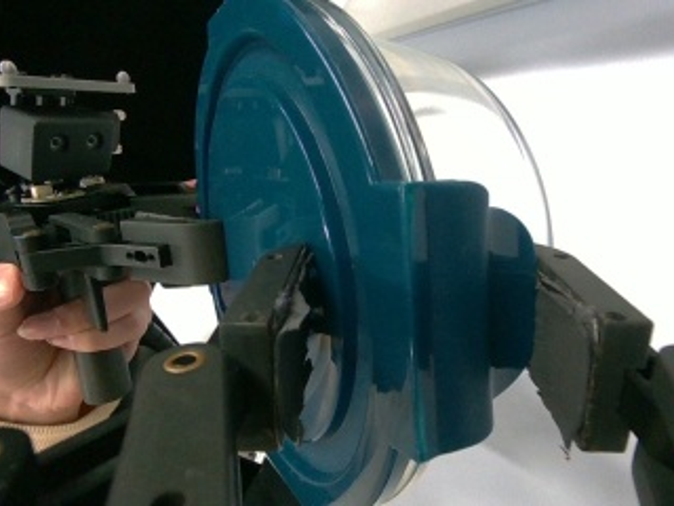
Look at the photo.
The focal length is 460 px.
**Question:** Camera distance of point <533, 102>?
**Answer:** 8.7 inches

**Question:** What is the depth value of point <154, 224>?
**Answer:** 6.9 inches

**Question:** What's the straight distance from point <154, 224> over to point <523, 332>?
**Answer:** 5.5 inches

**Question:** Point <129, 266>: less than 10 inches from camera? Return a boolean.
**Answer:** true

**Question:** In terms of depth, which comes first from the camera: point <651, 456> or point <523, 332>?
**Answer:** point <651, 456>

